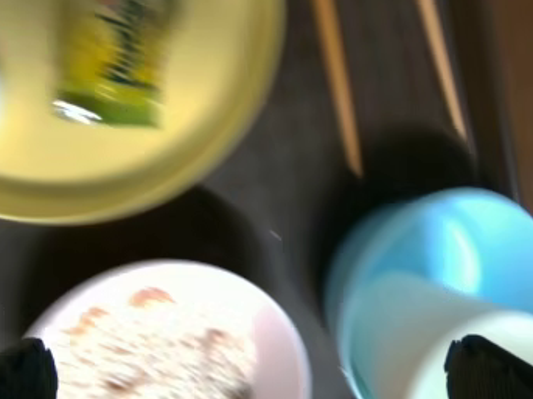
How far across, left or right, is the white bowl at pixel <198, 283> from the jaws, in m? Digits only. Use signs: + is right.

-0.021

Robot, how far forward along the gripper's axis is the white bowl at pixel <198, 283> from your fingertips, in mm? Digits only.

105

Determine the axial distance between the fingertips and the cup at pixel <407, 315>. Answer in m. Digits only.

0.094

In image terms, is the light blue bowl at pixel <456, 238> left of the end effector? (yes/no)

no

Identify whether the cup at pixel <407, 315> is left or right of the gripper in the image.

right

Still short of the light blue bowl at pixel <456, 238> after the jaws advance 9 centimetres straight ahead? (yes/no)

yes

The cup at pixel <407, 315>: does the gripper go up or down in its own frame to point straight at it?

down

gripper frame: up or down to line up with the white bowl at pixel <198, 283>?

down

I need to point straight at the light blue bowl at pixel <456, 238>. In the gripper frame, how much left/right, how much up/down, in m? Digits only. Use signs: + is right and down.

[0.113, 0.074]

